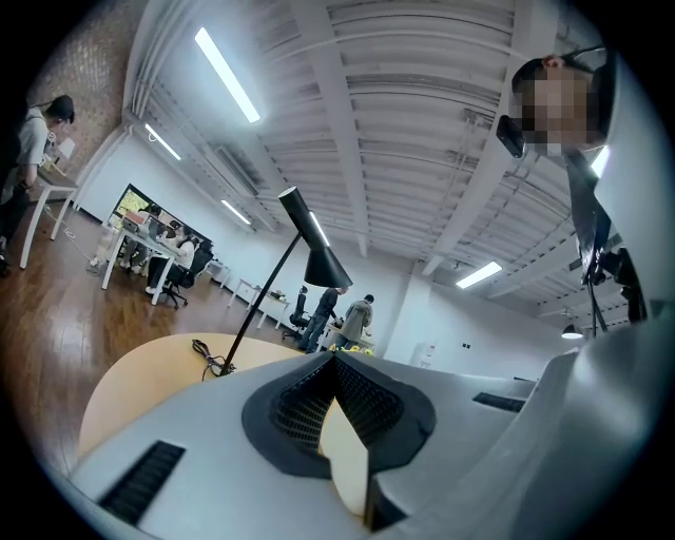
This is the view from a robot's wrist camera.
**Along the viewing direction, how far away is the black desk lamp at (315, 253) in metres? Answer in JSON.**
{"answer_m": 0.40}

**Need depth of the spot at (315, 256) from the camera. Use metres. Answer in JSON.**
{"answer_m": 0.40}

**In the actual world, the spot at (389, 351) is how far from the black desk lamp at (315, 253) in metres? Answer in JSON.**
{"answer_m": 3.60}

**What's the distance to the spot at (389, 351) from the camera position in metres? Answer in JSON.**
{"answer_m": 3.19}

**Estimate the camera's range to the spot at (428, 133). Use metres. Answer in JSON.**
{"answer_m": 1.28}

**Between the spot at (464, 230) and the spot at (205, 272), how much farther out is the latter in metres? Answer in JSON.**
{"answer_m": 1.82}

**Depth reading at the spot at (358, 145) in metres? Answer in JSON.**
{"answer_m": 1.73}

**From the camera, how far is the spot at (273, 296) in metres? Answer in JSON.**
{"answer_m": 3.28}

